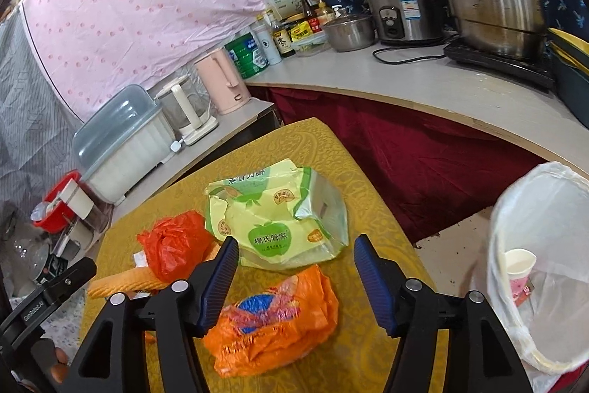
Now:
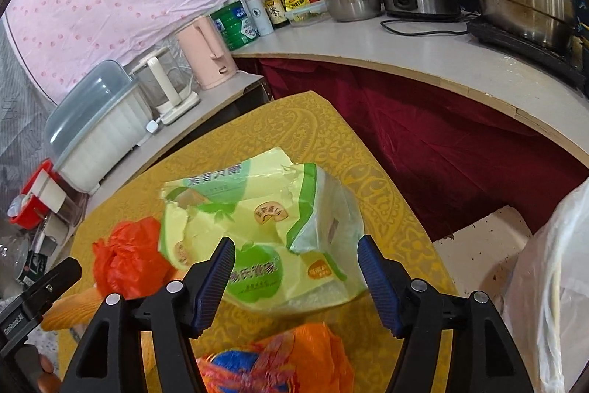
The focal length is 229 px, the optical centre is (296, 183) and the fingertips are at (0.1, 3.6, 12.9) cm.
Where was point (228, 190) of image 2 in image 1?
[255, 185]
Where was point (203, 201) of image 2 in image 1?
[237, 195]
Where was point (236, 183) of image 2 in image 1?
[261, 181]
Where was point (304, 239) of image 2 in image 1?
[303, 209]
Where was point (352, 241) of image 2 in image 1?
[337, 219]
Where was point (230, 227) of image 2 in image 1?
[257, 210]
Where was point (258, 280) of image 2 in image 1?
[275, 243]
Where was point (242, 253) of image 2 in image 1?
[264, 227]
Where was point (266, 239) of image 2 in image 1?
[280, 216]
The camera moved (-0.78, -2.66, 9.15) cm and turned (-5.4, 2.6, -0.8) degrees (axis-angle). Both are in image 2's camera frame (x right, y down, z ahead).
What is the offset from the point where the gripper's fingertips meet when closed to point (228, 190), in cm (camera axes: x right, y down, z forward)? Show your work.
Match in image 1: (255, 185)
Lens distortion: small
Without the rotation = (255, 185) rotated by (5.4, -2.6, 0.8) degrees = (244, 163)
Disparity in y = 163 - 190 = -27 px
Pixels from centre = 163 - 183 = -20 px
Depth = (focal length × move down - pixels from centre × move ahead) / disparity = (229 × (-2.66) - (-20) × 9.15) / (-27) = (-609.14 - (-183)) / (-27) = -426.14 / (-27) = 15.8 cm
Right of the camera ≈ -4.9 cm
Down from the camera ≈ 0.5 cm
Offset = (right, down, depth) - fingertips = (-4.9, 0.5, 15.8) - (0.1, 3.6, 12.9) = (-5.0, -3.1, 2.9) cm
Between the fingers? no
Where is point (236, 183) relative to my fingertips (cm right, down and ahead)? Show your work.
Match in image 1: (261, 181)
Lens distortion: small
Without the rotation = (261, 181) rotated by (5.4, -2.6, 0.8) degrees = (250, 159)
Disparity in y = 159 - 183 = -24 px
Pixels from centre = 159 - 183 = -24 px
Depth = (focal length × move down - pixels from centre × move ahead) / disparity = (229 × (-2.66) - (-24) × 9.15) / (-24) = (-609.14 - (-219.6)) / (-24) = -389.54 / (-24) = 16.2 cm
Right of the camera ≈ -4.4 cm
Down from the camera ≈ 0.0 cm
Offset = (right, down, depth) - fingertips = (-4.4, 0.0, 16.2) - (0.1, 3.6, 12.9) = (-4.5, -3.6, 3.3) cm
Between the fingers? no
